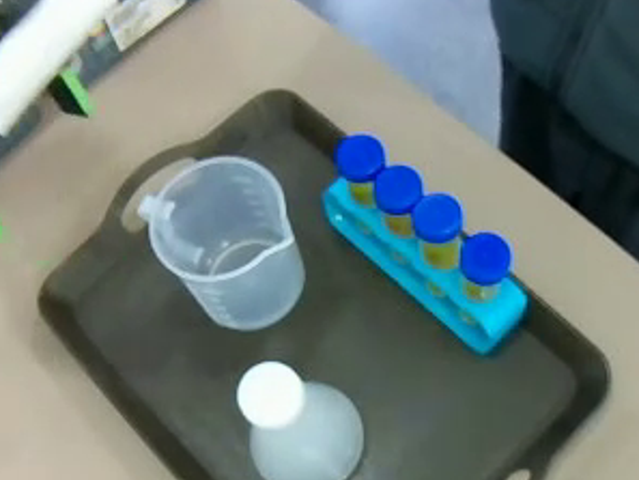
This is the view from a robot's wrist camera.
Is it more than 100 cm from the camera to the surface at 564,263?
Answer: no
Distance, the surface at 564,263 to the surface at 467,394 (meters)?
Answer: 0.136 m
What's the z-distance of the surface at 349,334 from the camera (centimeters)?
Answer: 60.1 cm
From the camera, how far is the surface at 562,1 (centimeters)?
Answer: 59.0 cm
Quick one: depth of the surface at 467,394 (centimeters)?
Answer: 56.7 cm
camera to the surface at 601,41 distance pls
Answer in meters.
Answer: 0.571 m
